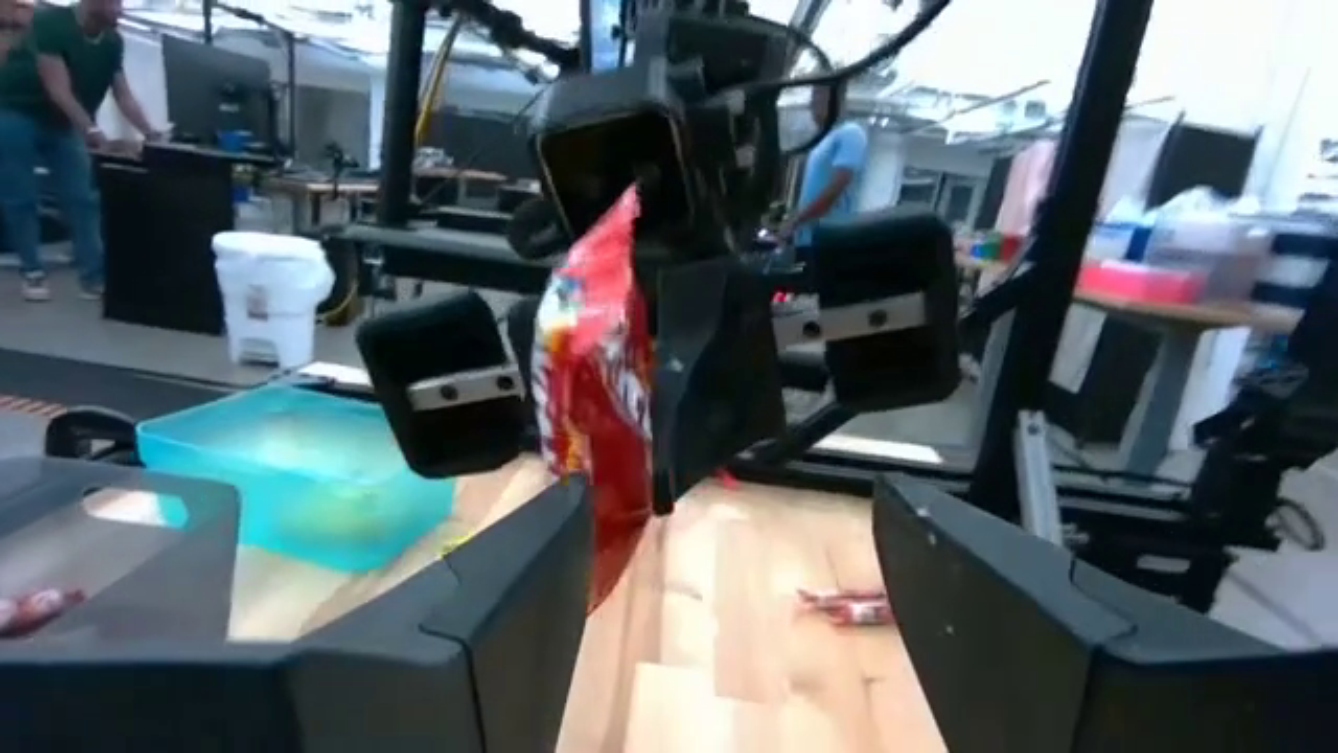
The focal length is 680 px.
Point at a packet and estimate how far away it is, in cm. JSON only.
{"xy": [592, 331], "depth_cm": 11.3}
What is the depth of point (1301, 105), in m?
3.13
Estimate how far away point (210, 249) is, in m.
3.51
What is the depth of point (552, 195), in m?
0.21
